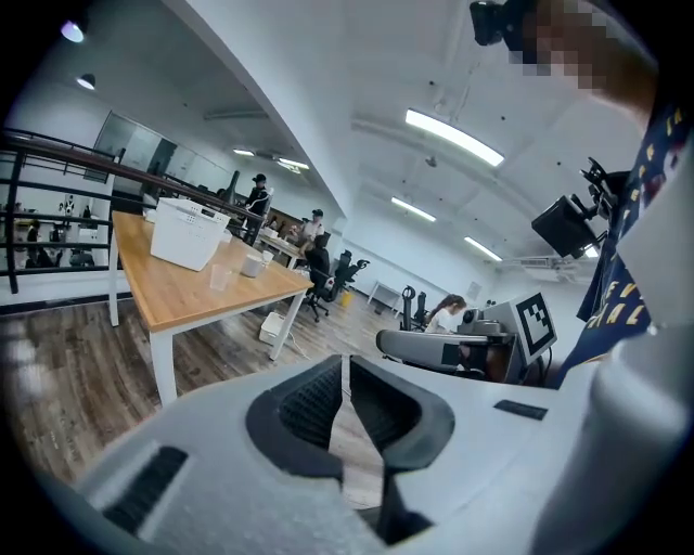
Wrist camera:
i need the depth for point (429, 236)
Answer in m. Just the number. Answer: 4.83
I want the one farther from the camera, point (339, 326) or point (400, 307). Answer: point (400, 307)
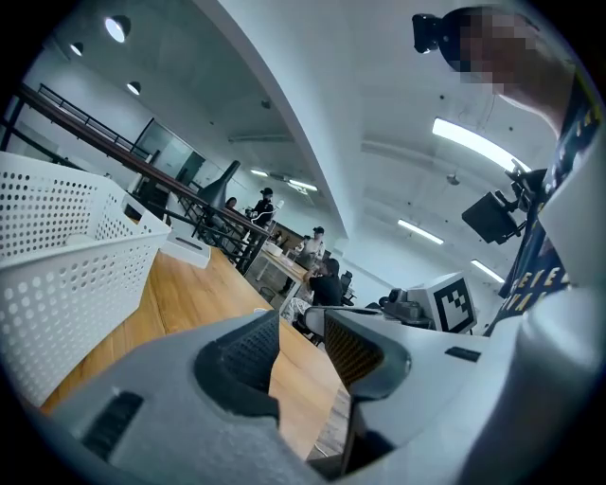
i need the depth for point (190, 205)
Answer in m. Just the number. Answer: 3.17
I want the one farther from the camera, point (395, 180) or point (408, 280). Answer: point (408, 280)
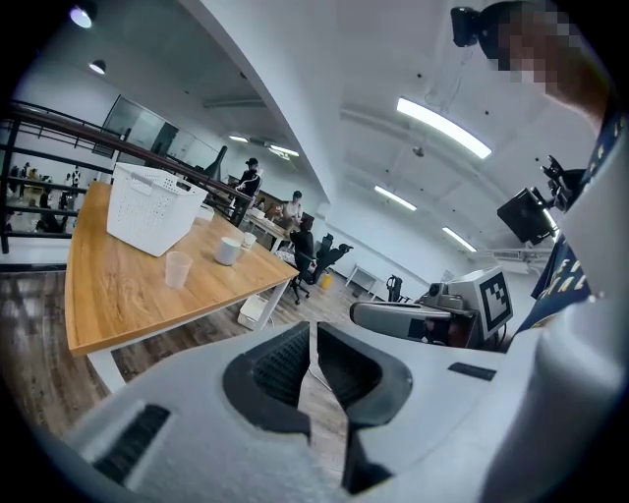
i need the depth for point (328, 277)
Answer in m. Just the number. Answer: 3.25
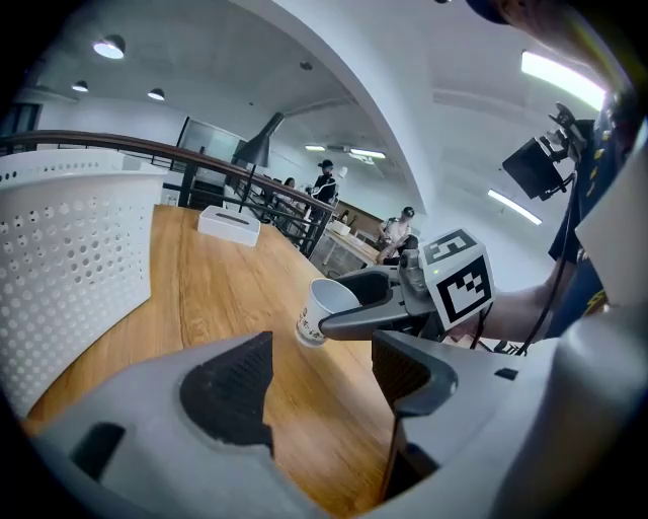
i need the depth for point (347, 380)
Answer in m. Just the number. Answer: 0.24
